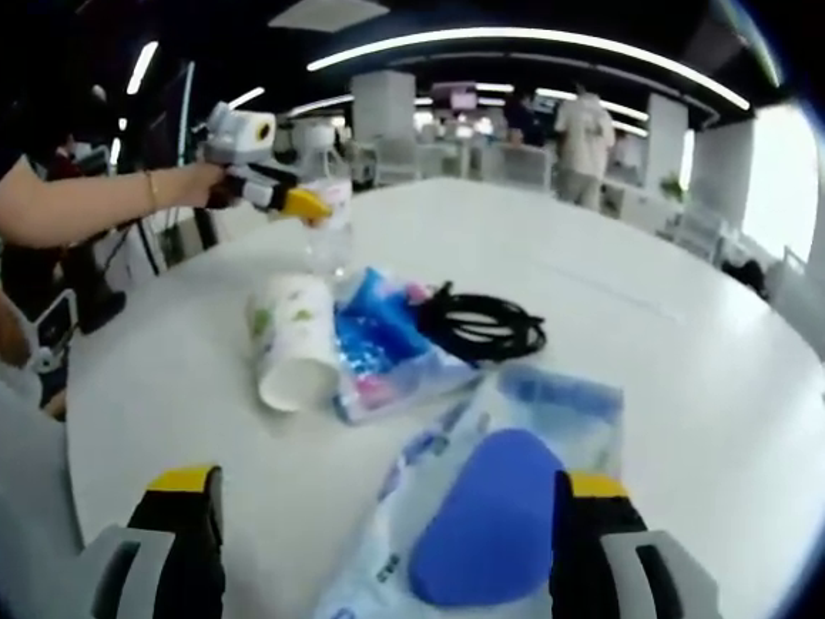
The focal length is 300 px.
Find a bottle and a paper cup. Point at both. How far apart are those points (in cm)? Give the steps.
Bottle: at (322, 169), depth ≈ 28.3 cm
Paper cup: at (291, 313), depth ≈ 18.9 cm
Difference in the image plane ≈ 16.6 cm
Depth difference = 28.3 - 18.9 = 9.4 cm
Total distance = √(difference in the image plane² + depth difference²) = √(16.6² + 9.4²) = 19.1 cm
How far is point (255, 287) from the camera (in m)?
0.352
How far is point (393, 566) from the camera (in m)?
0.112
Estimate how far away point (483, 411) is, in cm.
18.4
